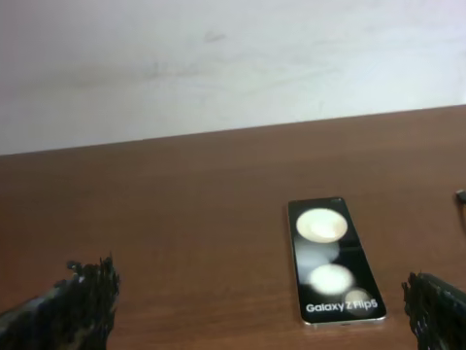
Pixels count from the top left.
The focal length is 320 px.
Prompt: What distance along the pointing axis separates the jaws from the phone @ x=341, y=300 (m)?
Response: Approximately 0.125 meters

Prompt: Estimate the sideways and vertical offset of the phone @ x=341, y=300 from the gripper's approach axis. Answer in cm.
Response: Right by 6.4 centimeters; down by 14.4 centimeters

